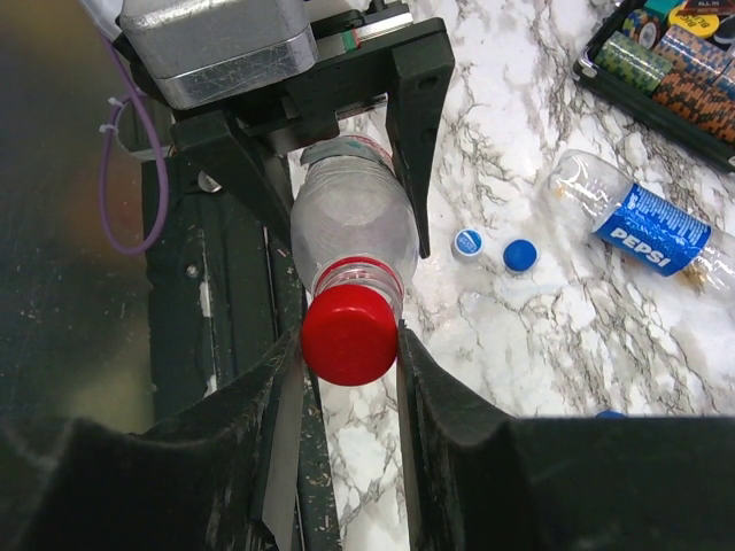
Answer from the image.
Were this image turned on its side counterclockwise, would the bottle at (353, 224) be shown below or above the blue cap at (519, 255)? below
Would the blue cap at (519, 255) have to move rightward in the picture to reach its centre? no
